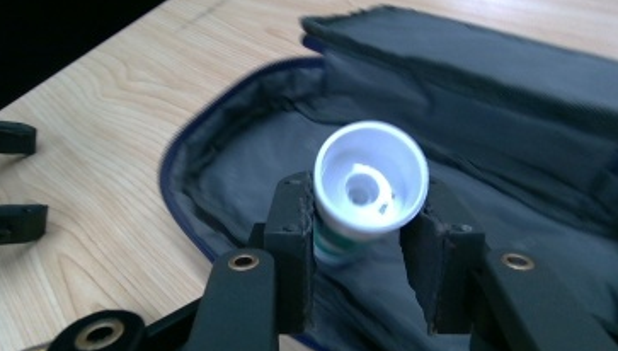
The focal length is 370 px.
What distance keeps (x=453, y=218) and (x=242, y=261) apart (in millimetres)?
45

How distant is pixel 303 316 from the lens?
76mm

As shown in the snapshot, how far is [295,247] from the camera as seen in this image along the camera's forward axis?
0.074 meters

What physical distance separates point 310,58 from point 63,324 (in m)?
0.196

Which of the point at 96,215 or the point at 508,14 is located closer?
the point at 96,215

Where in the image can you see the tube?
(370,184)

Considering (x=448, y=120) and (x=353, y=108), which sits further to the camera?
(x=353, y=108)

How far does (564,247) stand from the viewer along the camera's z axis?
146 mm

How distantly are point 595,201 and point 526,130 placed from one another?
0.040 meters

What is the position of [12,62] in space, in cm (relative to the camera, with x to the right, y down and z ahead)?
(-31.8, -12.2, 41.4)

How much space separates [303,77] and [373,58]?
0.161 feet

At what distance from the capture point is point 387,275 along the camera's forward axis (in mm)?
155

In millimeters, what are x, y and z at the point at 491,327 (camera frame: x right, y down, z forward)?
(33, 28, 65)

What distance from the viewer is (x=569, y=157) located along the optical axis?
0.144 metres

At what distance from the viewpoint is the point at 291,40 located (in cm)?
30.4

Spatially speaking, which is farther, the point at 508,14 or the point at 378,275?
the point at 508,14

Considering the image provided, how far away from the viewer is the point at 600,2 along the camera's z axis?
0.242m

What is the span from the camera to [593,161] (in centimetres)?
13.8
